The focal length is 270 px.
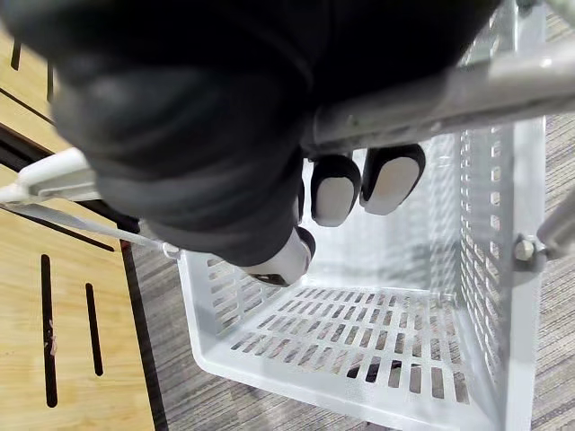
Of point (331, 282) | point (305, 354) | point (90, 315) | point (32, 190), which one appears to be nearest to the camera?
point (32, 190)

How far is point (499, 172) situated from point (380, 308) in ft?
0.680

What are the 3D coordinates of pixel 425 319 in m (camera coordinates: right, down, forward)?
(0.152, 0.098, 0.285)

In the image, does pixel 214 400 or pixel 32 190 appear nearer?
pixel 32 190

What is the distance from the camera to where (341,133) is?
63mm

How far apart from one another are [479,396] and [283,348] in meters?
0.167

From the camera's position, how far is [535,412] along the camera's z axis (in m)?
0.448

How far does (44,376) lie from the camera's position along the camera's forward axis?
43.6 cm

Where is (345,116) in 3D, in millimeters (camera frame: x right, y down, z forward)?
(15, -25, 61)

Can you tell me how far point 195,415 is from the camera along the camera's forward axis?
601 mm

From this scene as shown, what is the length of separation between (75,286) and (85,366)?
0.597 ft

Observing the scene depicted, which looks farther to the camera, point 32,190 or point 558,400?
point 558,400

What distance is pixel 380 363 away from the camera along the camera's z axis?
239 millimetres

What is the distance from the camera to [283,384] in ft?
0.795

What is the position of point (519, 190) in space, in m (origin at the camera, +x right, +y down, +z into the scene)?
(0.121, -0.018, 0.136)

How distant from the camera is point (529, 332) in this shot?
0.145 metres

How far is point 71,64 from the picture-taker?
0.038 metres

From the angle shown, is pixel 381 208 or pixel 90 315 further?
pixel 90 315

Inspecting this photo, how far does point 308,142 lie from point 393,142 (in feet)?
0.065

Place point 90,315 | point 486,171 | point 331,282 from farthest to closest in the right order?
point 90,315
point 331,282
point 486,171

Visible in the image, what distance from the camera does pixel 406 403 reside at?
19.9 cm

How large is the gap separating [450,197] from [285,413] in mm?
521
